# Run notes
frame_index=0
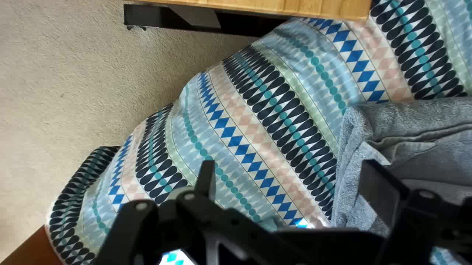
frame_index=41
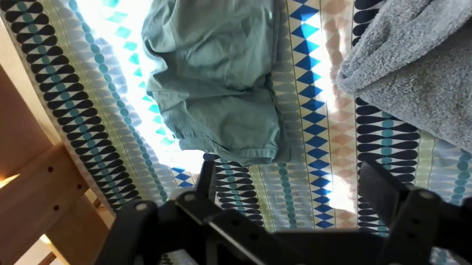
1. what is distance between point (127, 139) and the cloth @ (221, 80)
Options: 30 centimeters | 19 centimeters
30 centimeters
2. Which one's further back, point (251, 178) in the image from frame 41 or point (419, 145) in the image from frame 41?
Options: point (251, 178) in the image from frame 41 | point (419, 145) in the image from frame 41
point (251, 178) in the image from frame 41
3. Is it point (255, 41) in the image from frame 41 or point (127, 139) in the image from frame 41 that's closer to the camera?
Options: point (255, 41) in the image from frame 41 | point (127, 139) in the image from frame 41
point (255, 41) in the image from frame 41
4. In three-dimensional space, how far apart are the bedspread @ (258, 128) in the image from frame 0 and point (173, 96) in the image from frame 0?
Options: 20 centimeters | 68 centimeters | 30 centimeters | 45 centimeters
68 centimeters
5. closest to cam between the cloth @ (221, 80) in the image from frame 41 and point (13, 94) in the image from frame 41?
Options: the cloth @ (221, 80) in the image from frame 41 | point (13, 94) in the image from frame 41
the cloth @ (221, 80) in the image from frame 41
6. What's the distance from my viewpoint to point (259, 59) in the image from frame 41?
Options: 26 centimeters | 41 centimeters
41 centimeters
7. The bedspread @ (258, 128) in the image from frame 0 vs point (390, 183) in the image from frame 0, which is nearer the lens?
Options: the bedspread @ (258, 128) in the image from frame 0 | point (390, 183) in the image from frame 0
point (390, 183) in the image from frame 0
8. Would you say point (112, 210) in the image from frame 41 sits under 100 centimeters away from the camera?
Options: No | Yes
Yes
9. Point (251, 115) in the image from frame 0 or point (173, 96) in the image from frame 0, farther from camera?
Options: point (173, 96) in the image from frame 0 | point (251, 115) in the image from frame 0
point (173, 96) in the image from frame 0
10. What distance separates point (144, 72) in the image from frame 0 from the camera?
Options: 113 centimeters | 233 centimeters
113 centimeters
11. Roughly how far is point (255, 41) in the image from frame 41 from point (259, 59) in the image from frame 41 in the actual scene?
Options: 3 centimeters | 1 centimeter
3 centimeters
